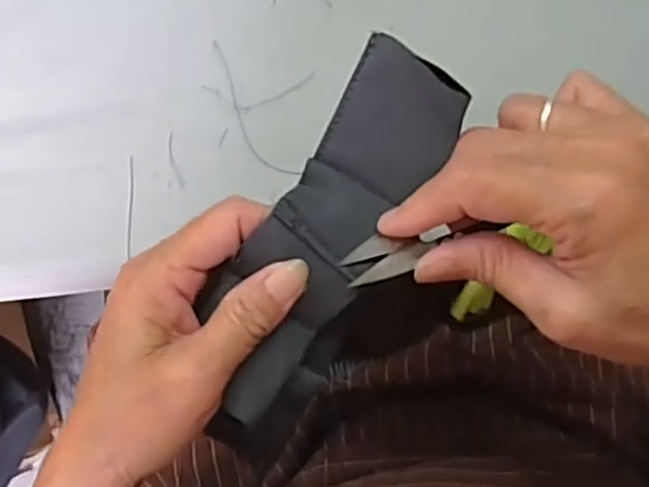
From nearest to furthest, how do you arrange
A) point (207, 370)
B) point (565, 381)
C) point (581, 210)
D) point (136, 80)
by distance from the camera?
1. point (581, 210)
2. point (207, 370)
3. point (136, 80)
4. point (565, 381)

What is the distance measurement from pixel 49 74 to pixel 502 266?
24.9cm

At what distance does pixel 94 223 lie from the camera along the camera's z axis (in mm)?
353

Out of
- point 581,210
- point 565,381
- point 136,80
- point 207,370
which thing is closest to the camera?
point 581,210

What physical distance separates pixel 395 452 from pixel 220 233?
21.0 cm

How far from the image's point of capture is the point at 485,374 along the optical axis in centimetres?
39.4

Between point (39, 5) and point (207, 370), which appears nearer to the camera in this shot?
point (207, 370)

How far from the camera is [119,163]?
35.3cm

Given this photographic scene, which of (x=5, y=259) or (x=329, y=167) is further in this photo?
(x=5, y=259)

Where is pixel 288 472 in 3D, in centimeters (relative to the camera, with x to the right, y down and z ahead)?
(-2.0, 12.9, 38.9)

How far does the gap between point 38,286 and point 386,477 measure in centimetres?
20.4

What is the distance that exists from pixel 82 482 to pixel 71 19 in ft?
0.753

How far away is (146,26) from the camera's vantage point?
1.147 ft

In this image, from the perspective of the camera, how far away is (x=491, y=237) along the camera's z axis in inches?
9.73

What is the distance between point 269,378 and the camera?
0.264m

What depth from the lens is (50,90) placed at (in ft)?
1.159

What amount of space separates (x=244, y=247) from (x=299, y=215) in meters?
0.024

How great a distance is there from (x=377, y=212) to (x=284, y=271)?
42 millimetres

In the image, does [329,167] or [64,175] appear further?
[64,175]

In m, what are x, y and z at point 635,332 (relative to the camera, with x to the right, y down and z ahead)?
(0.100, 0.029, 0.224)

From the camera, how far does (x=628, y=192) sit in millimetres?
214

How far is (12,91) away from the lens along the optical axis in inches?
13.90

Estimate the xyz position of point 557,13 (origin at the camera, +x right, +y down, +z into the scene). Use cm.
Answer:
(11.6, -11.5, 35.0)
